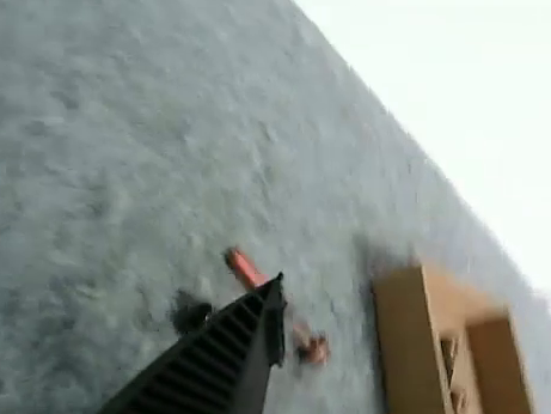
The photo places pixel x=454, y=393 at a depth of 364 millimetres.
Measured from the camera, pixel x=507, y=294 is 568 millimetres away.
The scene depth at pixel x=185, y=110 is 289 millimetres.
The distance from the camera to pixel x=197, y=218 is 263 millimetres.
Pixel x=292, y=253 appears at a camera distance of 309 millimetres.
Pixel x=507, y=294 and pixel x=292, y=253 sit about 361 millimetres from each other.
